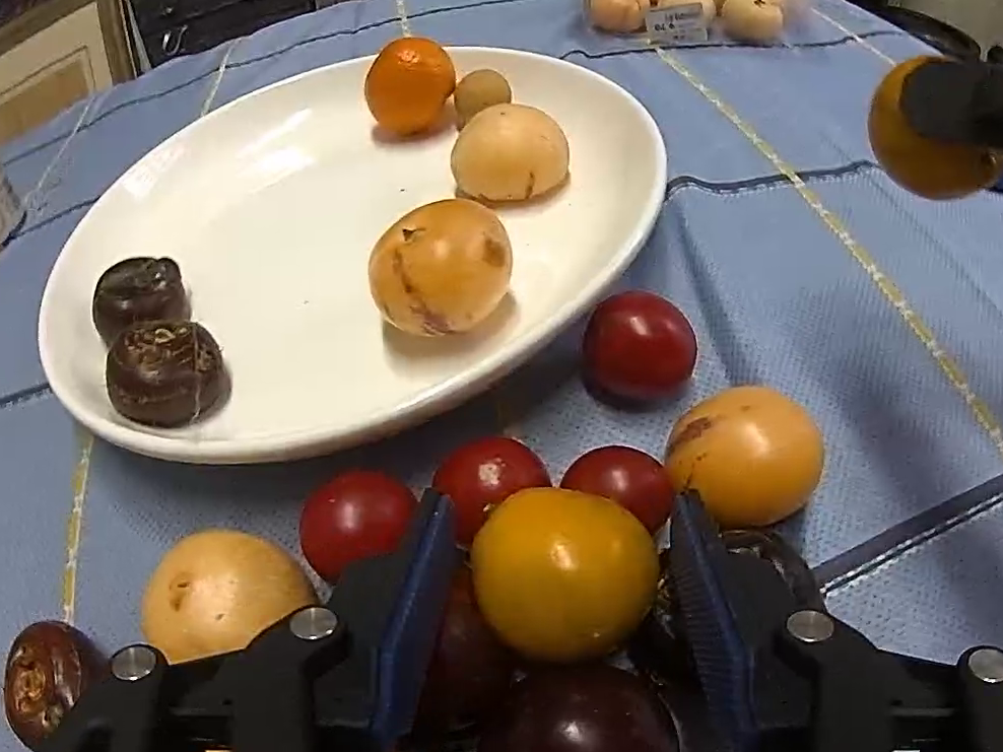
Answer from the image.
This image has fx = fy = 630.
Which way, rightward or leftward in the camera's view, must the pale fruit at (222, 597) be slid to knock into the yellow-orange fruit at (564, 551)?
rightward

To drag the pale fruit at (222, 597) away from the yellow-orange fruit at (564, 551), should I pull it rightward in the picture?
no

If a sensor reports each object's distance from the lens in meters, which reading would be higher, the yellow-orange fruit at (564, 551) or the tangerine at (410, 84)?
the tangerine

